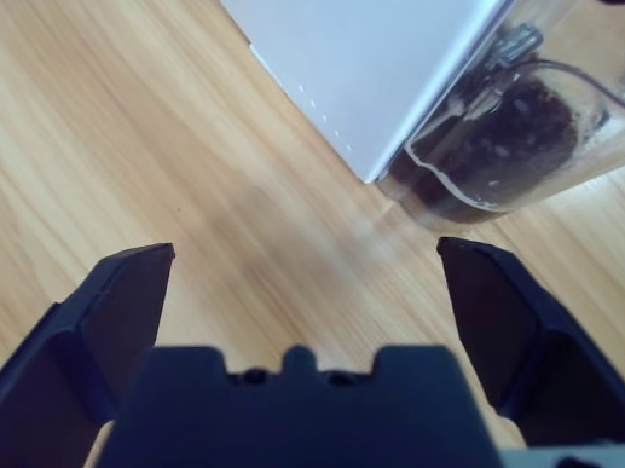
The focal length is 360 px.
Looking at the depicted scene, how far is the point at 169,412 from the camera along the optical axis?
4.7 cm

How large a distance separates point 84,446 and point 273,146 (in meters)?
0.20

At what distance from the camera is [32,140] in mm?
224

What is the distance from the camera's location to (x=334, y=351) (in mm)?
215

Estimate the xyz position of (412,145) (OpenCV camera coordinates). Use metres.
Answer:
(0.049, -0.043, 0.183)

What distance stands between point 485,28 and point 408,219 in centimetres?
13.6

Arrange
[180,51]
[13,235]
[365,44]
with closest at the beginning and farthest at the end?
[365,44] < [13,235] < [180,51]

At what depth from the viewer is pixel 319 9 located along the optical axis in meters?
0.16

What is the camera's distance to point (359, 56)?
0.528 feet

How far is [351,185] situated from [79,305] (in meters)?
0.19

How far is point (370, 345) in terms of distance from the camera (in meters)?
0.22

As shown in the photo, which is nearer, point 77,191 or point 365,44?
point 365,44

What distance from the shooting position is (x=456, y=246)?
114 mm

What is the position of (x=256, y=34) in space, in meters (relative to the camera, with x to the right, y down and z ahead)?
(-0.035, -0.123, 0.232)

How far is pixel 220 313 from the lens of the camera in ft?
0.70

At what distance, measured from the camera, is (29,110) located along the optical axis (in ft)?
0.75

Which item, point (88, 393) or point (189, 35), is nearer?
point (88, 393)

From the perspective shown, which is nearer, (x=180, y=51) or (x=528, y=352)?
(x=528, y=352)

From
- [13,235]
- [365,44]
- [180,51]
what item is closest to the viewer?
[365,44]

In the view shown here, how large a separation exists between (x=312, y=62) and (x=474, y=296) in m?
0.15

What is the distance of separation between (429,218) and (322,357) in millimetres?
108

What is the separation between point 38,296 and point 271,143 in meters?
0.17

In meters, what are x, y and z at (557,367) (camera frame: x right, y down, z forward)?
(0.051, 0.028, 0.074)
